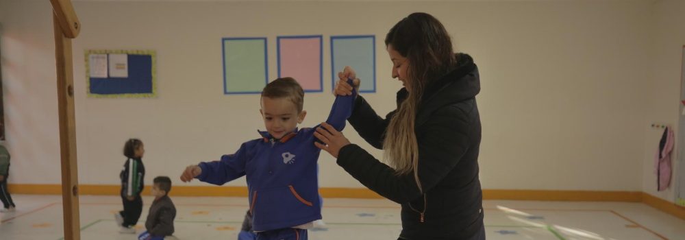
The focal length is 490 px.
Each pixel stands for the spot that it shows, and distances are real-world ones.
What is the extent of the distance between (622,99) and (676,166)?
3.21ft

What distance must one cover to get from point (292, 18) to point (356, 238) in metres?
2.76

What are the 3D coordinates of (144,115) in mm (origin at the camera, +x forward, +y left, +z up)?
(5773, 2351, 53)

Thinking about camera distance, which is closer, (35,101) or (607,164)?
(35,101)

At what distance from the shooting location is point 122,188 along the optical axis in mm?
4242

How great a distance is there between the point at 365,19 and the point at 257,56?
52.1 inches

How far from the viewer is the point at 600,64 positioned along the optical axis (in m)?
5.53

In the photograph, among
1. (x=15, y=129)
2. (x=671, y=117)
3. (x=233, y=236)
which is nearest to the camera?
(x=15, y=129)

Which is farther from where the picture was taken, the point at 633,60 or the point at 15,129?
the point at 633,60

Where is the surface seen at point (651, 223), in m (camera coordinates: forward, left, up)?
(4.63, -2.95, -0.98)

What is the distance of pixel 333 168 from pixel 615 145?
10.7 feet

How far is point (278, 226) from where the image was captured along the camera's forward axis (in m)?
1.86

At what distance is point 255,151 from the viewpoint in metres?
1.99

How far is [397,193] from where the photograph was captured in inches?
59.5

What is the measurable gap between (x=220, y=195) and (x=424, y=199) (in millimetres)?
4550

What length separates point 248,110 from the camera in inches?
226

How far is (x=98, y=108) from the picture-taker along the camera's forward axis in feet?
19.0

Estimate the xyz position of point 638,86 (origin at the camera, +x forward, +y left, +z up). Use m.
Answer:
(5.50, -3.36, 0.38)

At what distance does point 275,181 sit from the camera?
1.89m

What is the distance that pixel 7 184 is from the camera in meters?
2.18

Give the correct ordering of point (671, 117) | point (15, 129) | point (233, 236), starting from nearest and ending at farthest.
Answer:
point (15, 129) < point (233, 236) < point (671, 117)

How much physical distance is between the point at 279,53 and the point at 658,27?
4.24 meters
